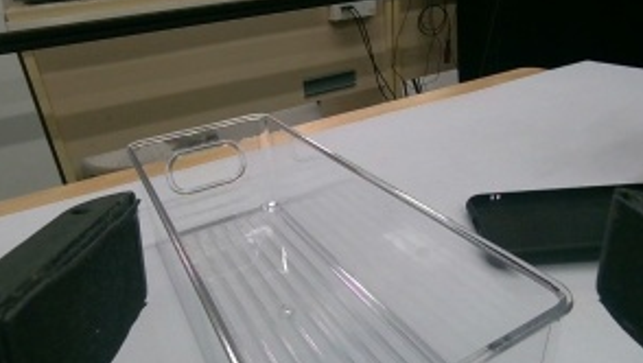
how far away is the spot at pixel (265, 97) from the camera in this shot 1613 mm
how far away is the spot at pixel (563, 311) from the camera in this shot 133 mm
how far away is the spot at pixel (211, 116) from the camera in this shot 1546 mm
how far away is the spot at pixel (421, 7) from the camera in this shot 1789 mm
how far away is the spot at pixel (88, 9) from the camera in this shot 1254 mm
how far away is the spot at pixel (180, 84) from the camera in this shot 1460 mm
